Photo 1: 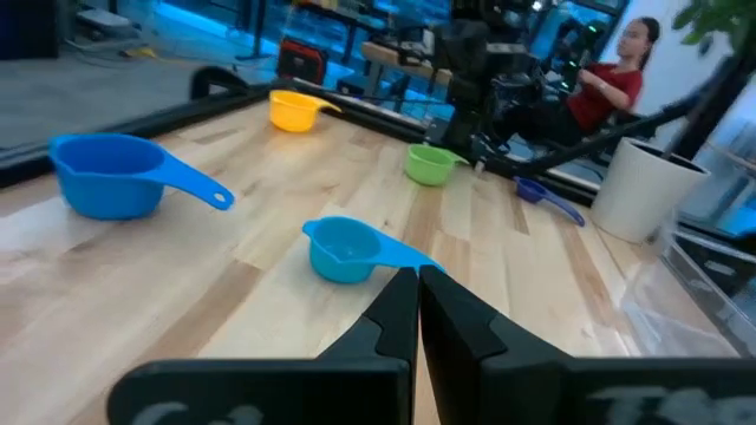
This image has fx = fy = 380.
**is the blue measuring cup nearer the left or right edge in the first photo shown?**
left

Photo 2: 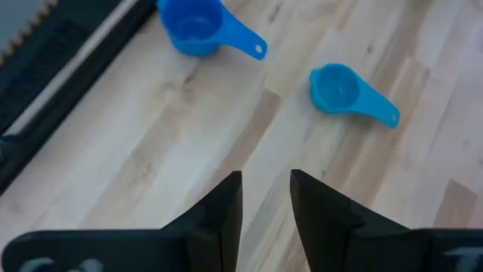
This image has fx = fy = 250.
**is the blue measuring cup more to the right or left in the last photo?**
right

